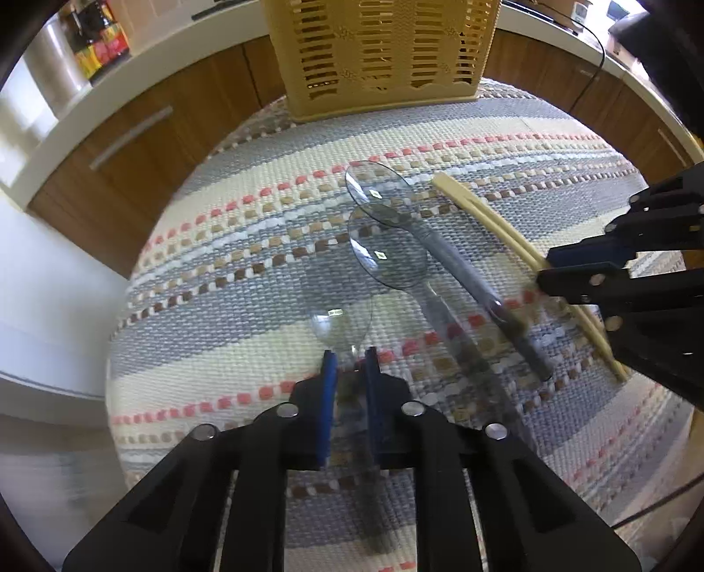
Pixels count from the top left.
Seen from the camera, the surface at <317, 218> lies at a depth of 15.8 cm.
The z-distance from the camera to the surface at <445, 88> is 18.0 cm.
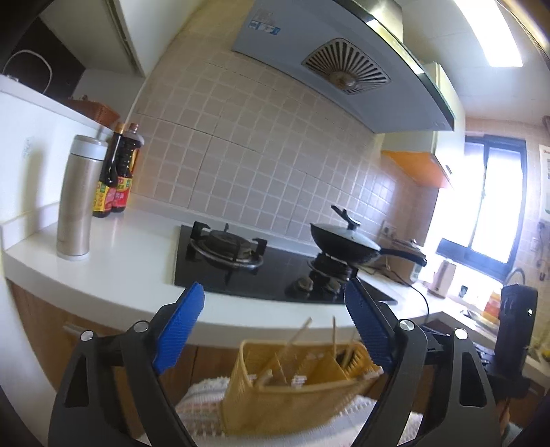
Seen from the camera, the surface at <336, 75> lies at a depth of 64.1 cm.
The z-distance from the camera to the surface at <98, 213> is 43.0 cm.
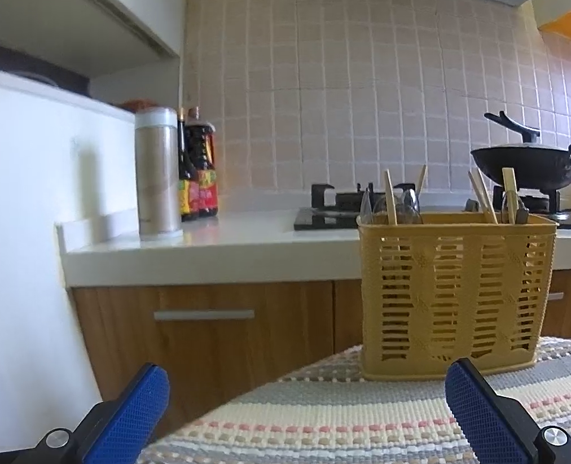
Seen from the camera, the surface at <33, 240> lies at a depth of 38.1 cm.
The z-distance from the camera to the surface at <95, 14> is 57.5 cm.
